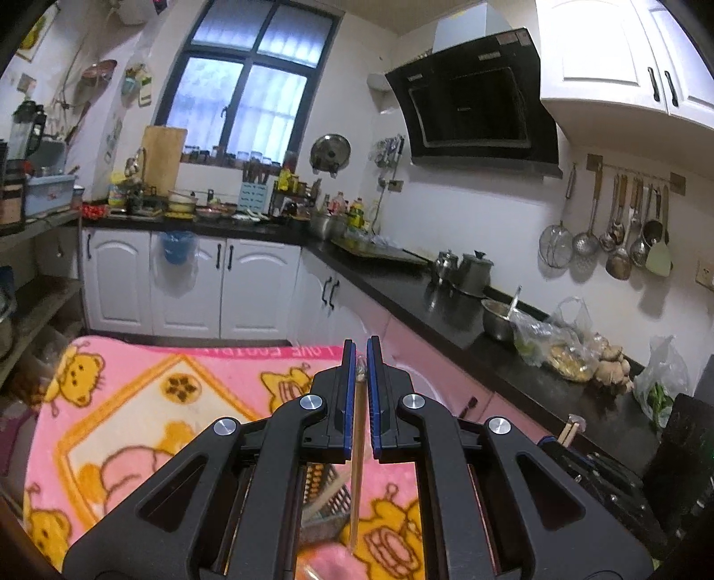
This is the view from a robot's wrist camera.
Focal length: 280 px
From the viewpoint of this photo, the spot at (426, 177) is 148.6 cm away.
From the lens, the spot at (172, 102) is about 132.2 cm away.
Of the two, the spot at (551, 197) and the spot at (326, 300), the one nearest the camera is the spot at (551, 197).
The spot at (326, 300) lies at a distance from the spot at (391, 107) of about 163.4 cm.
